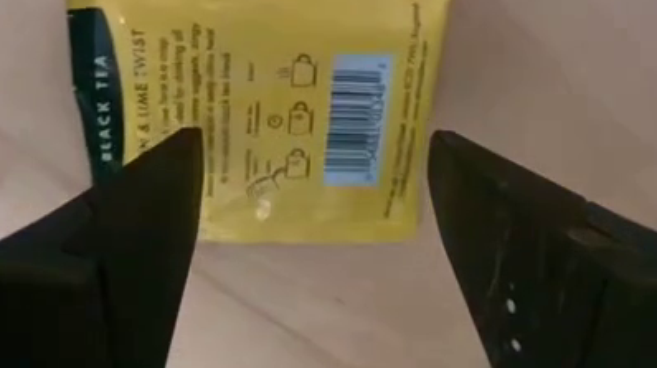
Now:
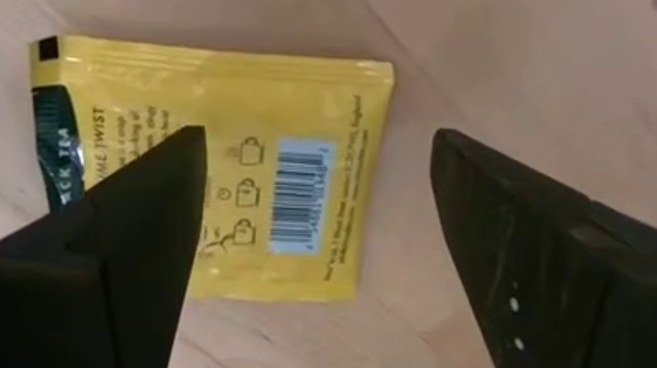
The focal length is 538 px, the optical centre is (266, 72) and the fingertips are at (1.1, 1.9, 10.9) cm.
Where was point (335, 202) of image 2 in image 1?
[394, 124]
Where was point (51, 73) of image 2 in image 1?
out of view
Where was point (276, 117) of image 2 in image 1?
[329, 31]
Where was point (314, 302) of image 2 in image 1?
[372, 244]
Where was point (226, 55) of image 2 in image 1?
out of view
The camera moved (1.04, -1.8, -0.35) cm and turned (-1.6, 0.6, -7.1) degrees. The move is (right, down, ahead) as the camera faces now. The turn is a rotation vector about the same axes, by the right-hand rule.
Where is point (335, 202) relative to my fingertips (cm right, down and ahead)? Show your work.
Match in image 1: (394, 124)
Lens distortion: small
Corrected for the turn = (394, 124) rotated by (1.6, -0.6, 7.1) degrees = (381, 124)
Parallax in y = 124 - 202 = -78 px
Pixels from centre = 124 - 72 = 52 px
Depth = (focal length · move down - pixels from centre · move ahead) / parallax = (538 · (-1.8) - 52 · (-0.35)) / (-78) = (-968.4 - (-18.2)) / (-78) = -950.2 / (-78) = 12.2 cm
Right of the camera = (x - centre x) · depth / focal length = (335 - 266) · 12.2 / 538 = 1.6 cm
Down from the camera = (y - centre y) · depth / focal length = (202 - 72) · 12.2 / 538 = 2.9 cm
Offset = (right, down, depth) - fingertips = (1.6, 2.9, 12.2) - (1.1, 1.9, 10.9) = (0.5, 1.0, 1.3) cm
Is that point where the fingertips would close? maybe
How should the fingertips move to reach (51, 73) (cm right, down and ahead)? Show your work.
Match in image 1: out of view, so can't triangulate
Depth by eye ≈ 11.4 cm
Right of the camera = (x - centre x) · depth / focal length = (51 - 266) · 11.4 / 538 = -4.6 cm
Down from the camera = (y - centre y) · depth / focal length = (73 - 72) · 11.4 / 538 = 0.0 cm
Offset = (right, down, depth) - fingertips = (-4.6, 0.0, 11.4) - (1.1, 1.9, 10.9) = (-5.7, -1.9, 0.5) cm
Is that point where the fingertips would close? no
